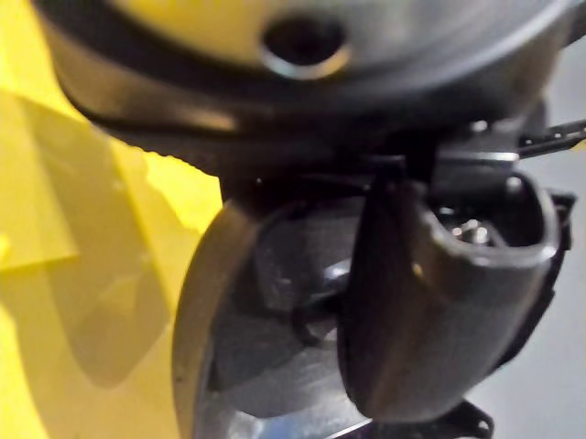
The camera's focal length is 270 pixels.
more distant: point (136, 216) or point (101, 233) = Point (136, 216)
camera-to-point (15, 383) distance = 94 mm
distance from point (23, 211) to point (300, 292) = 118 mm
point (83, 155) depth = 143 mm
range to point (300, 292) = 82 mm
